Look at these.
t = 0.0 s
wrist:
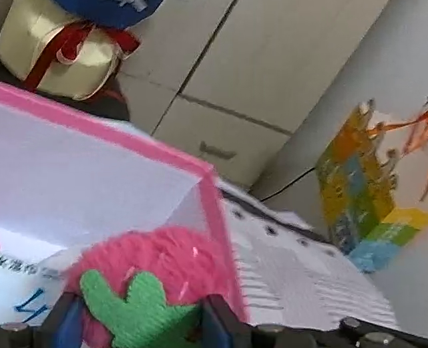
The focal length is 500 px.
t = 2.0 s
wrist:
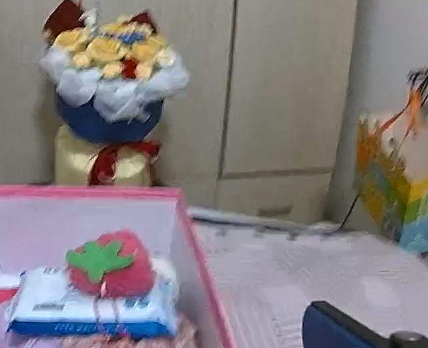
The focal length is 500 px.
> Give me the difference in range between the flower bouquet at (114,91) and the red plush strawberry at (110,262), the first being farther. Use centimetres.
46.7 centimeters.
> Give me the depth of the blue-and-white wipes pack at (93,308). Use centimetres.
34.1 centimeters.
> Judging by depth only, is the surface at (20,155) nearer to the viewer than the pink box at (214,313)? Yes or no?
No.
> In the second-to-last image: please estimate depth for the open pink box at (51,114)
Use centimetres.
27.8 centimeters.
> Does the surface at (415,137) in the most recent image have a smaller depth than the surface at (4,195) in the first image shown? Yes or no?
No.
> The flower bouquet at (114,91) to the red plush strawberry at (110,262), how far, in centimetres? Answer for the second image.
51.6 centimeters.
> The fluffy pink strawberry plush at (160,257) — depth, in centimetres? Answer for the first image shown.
16.2 centimeters.
